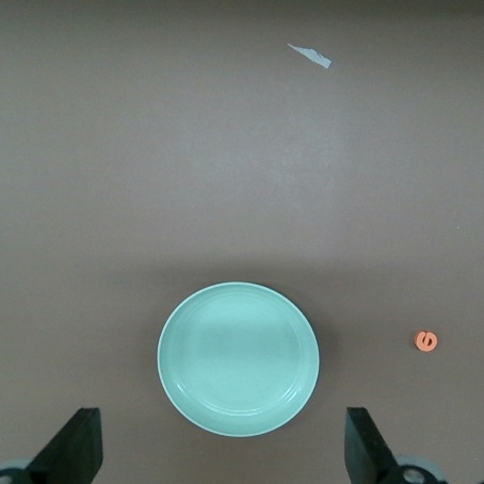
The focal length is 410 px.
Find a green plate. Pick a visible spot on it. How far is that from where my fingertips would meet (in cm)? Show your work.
Where the fingertips would meet: at (224, 416), depth ~ 16.4 cm
Green plate: at (239, 349), depth ~ 52.1 cm
Forward = object depth - fingertip depth = 52.1 - 16.4 = 35.7 cm
Right of the fingertips ~ -0.4 cm
Down from the fingertips ~ 4.9 cm
Total distance = sqrt(forward**2 + right**2 + down**2) = sqrt(35.7**2 + (-0.4)**2 + 4.9**2) = 36.0 cm
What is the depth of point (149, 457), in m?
0.55
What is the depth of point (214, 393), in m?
0.53
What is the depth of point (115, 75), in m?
0.49
